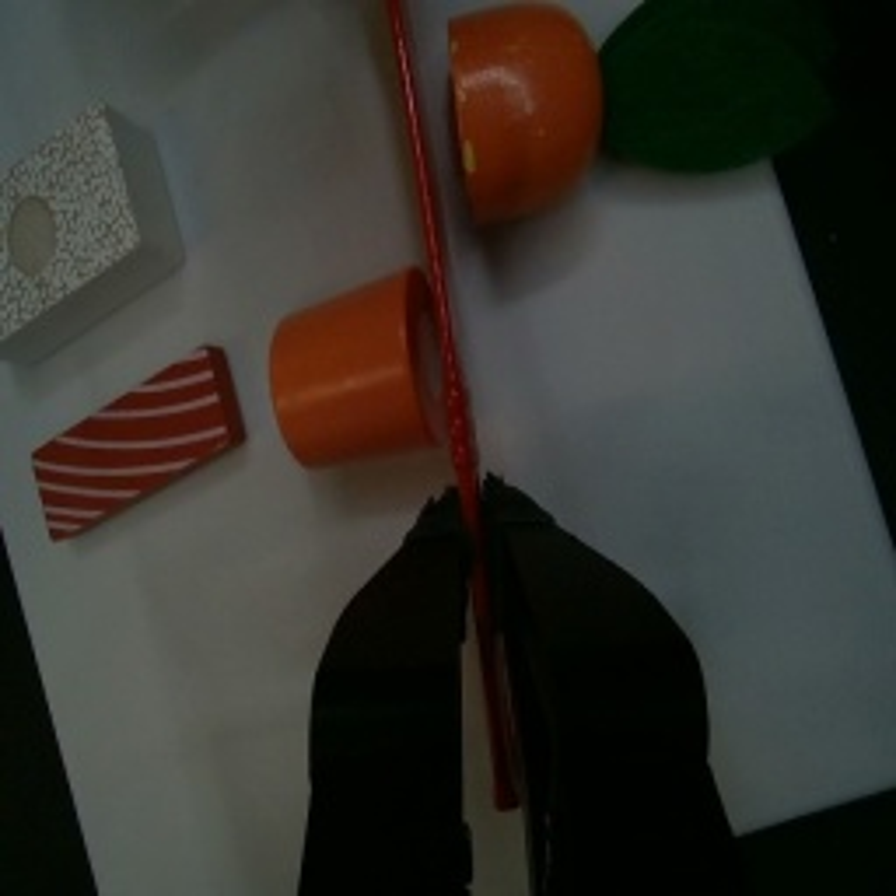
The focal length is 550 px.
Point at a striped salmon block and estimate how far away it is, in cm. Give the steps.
Position in the image: (183, 414)
Endpoints: (42, 499), (233, 388)
Apparent size = sqrt((233 - 42)**2 + (499 - 388)**2) = 221 px
True size ~ 7.2 cm
Distance from the camera = focal length * true size / apparent size = 550 * 7.2 / 221 = 17.9 cm
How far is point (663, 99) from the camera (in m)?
0.142
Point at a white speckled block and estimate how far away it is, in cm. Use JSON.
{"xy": [89, 222], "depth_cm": 16.8}
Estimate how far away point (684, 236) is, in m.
0.151
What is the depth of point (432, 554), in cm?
10.2
